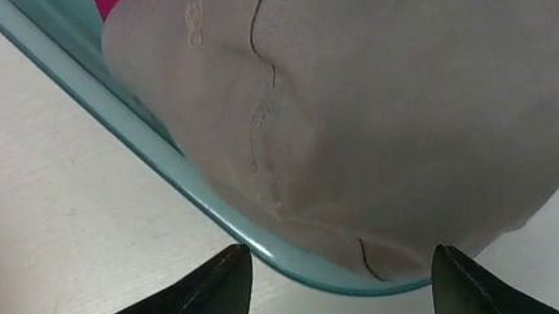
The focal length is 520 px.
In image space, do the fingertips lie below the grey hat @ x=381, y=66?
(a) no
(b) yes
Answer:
(b) yes
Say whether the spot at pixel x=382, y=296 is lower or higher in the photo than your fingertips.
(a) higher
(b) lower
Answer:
(b) lower
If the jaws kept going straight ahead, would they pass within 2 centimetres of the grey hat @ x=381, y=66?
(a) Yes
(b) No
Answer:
(b) No
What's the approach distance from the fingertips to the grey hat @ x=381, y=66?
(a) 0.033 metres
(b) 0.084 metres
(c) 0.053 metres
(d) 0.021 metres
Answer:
(a) 0.033 metres
